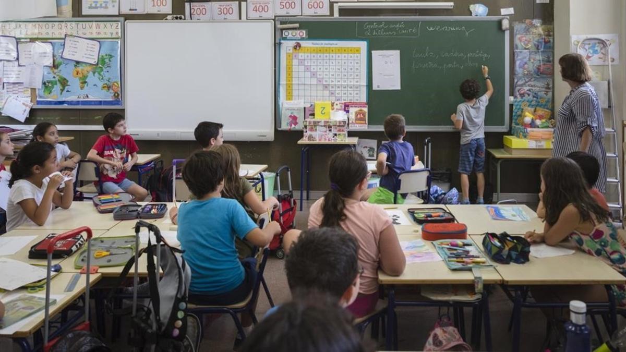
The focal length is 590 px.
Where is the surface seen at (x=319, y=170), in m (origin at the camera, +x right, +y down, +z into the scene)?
(0.07, -0.06, 6.73)

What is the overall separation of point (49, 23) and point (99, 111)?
1111 mm

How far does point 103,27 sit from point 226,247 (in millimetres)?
4915

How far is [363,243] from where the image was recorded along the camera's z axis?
2.37m

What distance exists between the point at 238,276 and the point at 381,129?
4117mm

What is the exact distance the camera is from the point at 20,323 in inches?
76.3

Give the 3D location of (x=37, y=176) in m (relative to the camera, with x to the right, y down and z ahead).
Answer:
(-1.53, 0.00, 3.28)

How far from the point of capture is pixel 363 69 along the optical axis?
643cm

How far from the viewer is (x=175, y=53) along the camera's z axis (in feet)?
21.4

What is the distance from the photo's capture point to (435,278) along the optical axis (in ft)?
7.45

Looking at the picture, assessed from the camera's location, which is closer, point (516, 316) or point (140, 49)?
point (516, 316)

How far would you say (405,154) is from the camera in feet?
14.4

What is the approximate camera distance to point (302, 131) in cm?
657

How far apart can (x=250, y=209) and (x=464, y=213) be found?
1.21m

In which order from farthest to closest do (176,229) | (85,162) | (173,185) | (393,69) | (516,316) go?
(393,69), (85,162), (173,185), (176,229), (516,316)

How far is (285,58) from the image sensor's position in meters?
6.45

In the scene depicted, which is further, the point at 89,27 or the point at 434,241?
the point at 89,27

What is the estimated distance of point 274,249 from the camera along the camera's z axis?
4.50 metres

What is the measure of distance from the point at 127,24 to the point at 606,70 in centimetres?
499

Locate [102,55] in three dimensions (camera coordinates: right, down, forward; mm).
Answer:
(-2360, -1357, 6605)

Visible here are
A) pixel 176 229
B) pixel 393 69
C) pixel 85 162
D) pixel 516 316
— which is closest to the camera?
pixel 516 316

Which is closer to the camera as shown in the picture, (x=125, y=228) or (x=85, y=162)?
(x=125, y=228)

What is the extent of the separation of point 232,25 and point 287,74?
31.5 inches
